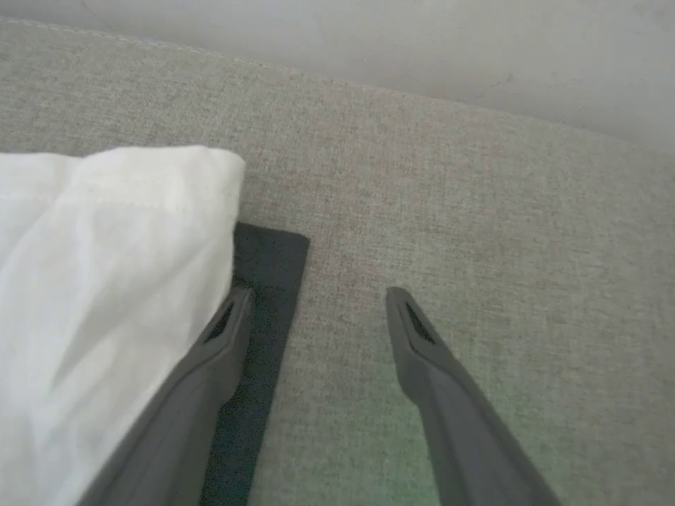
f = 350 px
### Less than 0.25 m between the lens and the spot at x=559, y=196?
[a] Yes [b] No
[a] Yes

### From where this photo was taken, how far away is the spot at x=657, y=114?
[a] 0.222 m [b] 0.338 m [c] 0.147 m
[a] 0.222 m

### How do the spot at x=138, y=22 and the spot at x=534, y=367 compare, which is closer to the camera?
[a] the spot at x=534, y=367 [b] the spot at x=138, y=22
[a] the spot at x=534, y=367

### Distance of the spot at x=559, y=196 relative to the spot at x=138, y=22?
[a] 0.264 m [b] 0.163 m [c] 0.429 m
[a] 0.264 m

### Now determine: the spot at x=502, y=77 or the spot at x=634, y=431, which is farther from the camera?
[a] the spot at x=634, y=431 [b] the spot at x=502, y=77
[b] the spot at x=502, y=77

